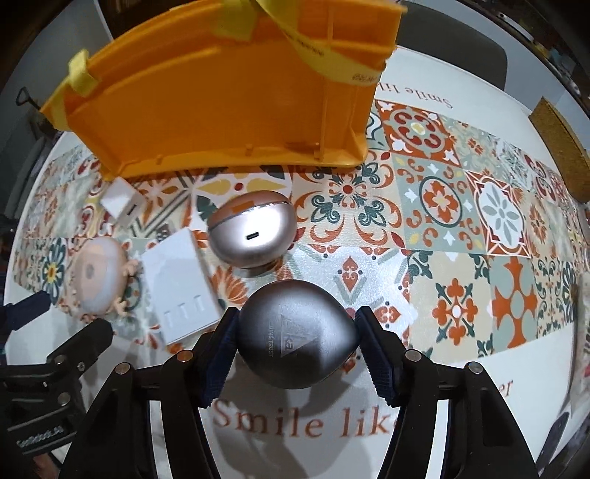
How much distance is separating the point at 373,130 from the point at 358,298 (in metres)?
0.172

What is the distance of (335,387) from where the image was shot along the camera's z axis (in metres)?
0.135

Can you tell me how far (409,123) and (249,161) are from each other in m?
0.189

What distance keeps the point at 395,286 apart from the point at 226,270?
0.409ft

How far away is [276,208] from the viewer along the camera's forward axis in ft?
0.476

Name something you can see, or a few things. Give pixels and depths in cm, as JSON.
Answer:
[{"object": "desk", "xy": [458, 393], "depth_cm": 5.8}, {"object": "dark grey teardrop-shaped case", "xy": [295, 331], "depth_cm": 9.6}]

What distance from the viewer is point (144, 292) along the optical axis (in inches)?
6.19

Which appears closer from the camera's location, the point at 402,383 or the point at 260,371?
the point at 402,383

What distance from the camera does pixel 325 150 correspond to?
172mm

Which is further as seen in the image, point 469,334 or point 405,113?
point 405,113

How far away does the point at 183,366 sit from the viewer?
68mm

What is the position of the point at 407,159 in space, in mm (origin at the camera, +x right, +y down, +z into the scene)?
(108, -94, 193)

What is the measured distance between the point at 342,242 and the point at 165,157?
185mm

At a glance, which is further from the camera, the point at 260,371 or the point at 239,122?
the point at 239,122

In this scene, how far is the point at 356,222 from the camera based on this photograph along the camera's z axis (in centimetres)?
17.2

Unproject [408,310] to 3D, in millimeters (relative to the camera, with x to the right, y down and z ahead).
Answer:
(81, 41, 149)

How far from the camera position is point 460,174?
7.42 inches

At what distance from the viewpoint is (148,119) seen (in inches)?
5.05
